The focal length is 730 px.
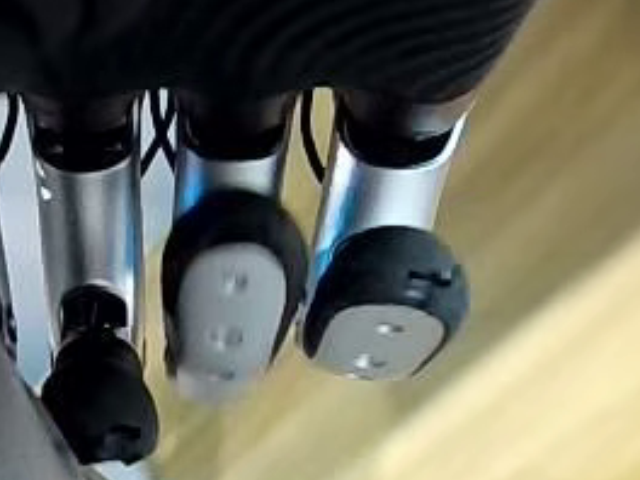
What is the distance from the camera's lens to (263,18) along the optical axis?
0.068 metres

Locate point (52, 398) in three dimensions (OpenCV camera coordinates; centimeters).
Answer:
(-4.3, 2.5, 11.1)

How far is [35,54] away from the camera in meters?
0.054

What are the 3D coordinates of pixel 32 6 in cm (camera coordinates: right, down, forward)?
(-2.0, -1.6, 5.1)

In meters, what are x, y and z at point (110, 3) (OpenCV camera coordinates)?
(-0.016, -0.018, 0.058)

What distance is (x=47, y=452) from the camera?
70mm

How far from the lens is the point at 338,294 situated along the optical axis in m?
0.112

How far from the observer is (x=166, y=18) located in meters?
0.065

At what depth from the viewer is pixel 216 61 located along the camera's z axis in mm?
72

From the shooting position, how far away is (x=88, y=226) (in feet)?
0.374

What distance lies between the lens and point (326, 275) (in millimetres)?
117

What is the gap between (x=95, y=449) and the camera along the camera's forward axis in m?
0.107
